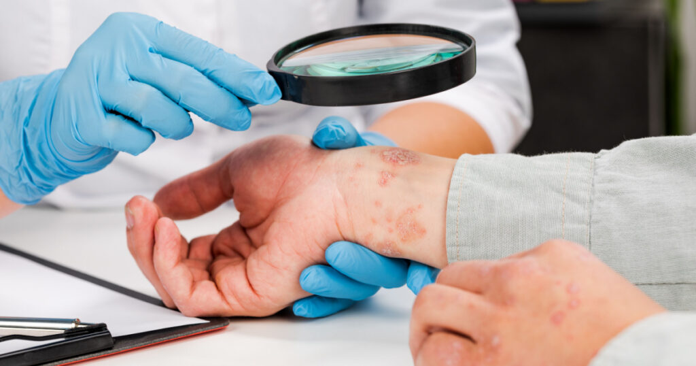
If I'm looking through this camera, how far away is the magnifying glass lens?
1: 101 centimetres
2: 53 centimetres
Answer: 2: 53 centimetres
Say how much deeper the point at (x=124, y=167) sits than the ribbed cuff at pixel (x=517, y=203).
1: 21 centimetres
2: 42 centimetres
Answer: 1: 21 centimetres
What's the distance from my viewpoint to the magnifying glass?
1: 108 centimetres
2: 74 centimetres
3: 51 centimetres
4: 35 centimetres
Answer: 3: 51 centimetres
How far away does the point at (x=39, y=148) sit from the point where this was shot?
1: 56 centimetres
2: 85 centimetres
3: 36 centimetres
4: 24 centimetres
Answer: 1: 56 centimetres
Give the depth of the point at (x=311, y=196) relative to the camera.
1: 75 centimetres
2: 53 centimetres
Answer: 2: 53 centimetres
